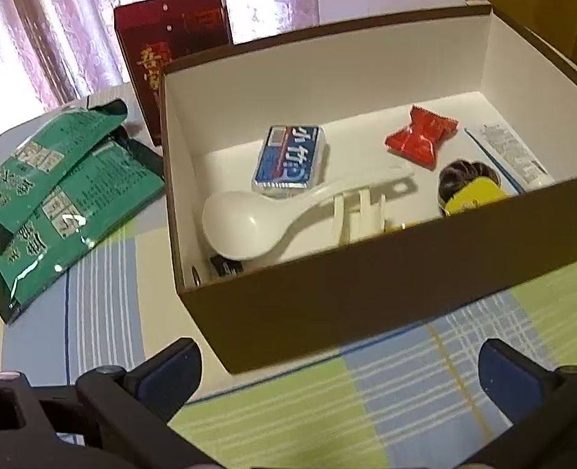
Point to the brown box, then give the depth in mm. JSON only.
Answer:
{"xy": [413, 271], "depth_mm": 273}

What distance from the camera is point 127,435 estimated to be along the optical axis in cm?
7.2

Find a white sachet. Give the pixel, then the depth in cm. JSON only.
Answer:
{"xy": [509, 156], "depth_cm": 41.6}

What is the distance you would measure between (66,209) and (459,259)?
0.355 m

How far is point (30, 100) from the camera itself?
1.286 m

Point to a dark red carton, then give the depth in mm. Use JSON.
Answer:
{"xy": [171, 48], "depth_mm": 400}

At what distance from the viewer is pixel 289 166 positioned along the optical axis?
15.86 inches

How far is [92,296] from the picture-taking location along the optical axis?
38.0cm

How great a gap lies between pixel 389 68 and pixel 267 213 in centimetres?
19.6

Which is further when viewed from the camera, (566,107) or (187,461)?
(566,107)

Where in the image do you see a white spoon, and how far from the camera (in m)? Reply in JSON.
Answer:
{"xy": [283, 215], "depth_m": 0.387}

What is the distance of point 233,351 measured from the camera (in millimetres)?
293

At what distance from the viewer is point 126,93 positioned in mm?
563

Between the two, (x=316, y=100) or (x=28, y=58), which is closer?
(x=316, y=100)

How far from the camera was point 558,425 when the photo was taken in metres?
0.067

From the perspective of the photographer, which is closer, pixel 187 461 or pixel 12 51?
pixel 187 461

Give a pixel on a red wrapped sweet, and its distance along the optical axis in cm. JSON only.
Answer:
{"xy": [422, 133], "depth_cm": 42.1}

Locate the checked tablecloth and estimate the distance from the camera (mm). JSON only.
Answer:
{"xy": [351, 407], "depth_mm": 301}

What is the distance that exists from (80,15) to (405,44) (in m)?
1.196

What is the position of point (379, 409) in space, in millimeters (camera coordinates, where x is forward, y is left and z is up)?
(297, -60, -120)

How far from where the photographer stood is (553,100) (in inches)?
14.18

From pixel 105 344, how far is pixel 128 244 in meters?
0.101

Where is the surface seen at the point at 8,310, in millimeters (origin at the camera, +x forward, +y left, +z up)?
(367, 260, -69)
